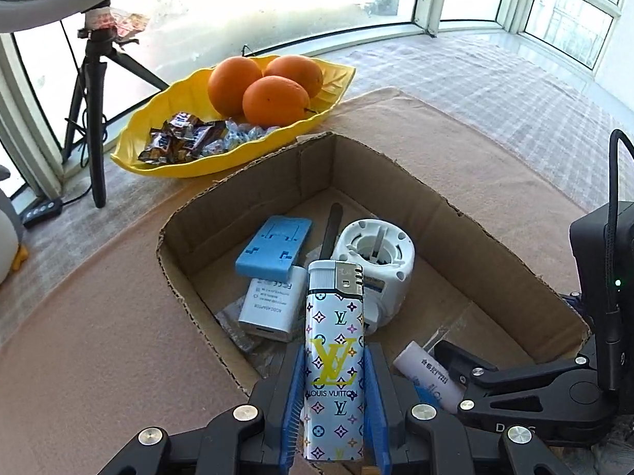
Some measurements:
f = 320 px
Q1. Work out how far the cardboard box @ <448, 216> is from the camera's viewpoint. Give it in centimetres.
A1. 21.1 cm from the camera.

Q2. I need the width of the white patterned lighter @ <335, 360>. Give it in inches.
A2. Looks like 0.8 in.

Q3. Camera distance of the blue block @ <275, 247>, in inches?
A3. I'd estimate 8.5 in.

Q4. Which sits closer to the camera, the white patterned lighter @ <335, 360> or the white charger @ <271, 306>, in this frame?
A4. That's the white patterned lighter.

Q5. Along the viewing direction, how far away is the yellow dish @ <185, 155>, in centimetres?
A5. Maybe 28.7 cm.

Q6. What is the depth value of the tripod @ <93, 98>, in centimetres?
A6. 21.4 cm, roughly.

